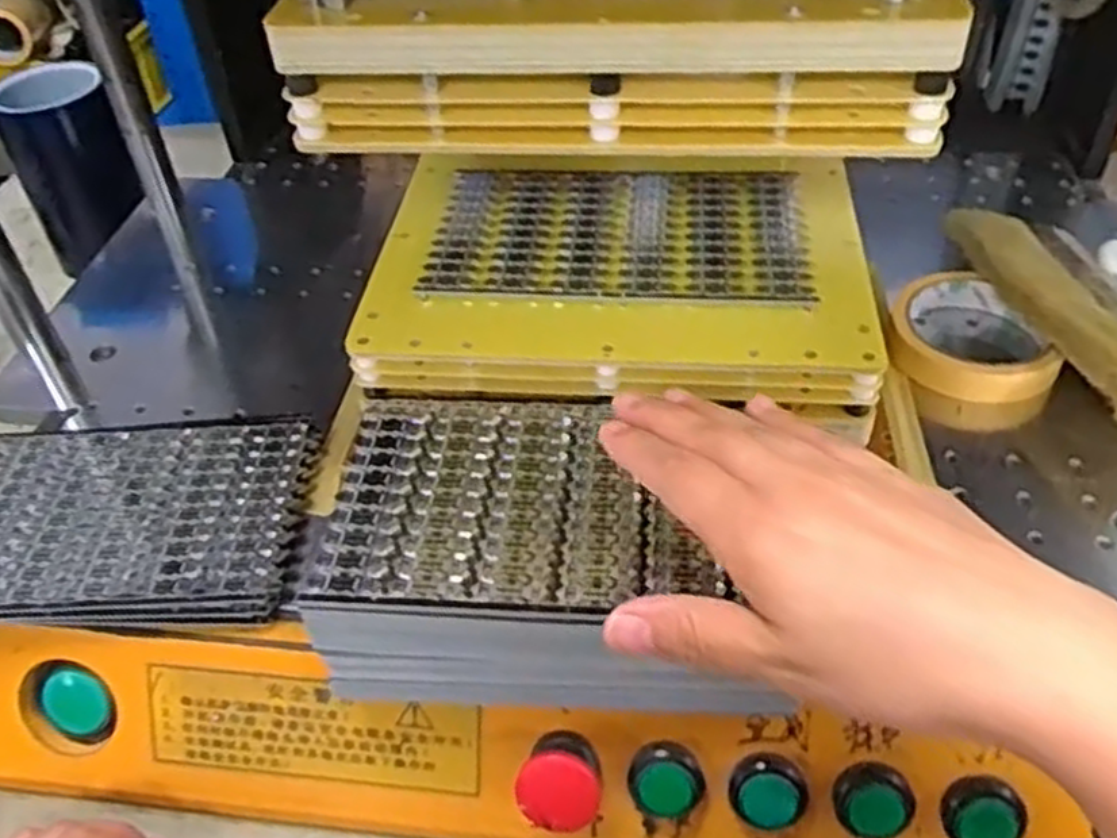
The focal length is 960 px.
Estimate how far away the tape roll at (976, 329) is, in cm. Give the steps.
Edges: (893, 359), (1063, 359)
Actual size ≈ 9.7 cm
Size in the image = 1063 - 893 = 170 px
Depth = focal length · actual size / size in the image = 960 · 9.7 / 170 = 54.8 cm
